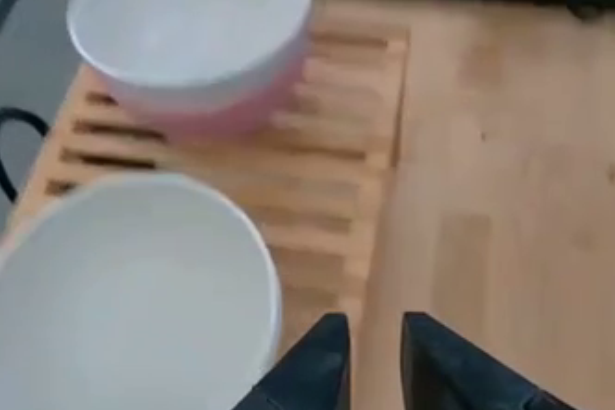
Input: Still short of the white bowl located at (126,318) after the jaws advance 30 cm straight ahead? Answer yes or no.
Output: no
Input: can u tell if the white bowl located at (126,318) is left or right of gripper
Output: left
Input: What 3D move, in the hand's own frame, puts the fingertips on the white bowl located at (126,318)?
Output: left 12.7 cm, then down 10.7 cm, then forward 20.7 cm
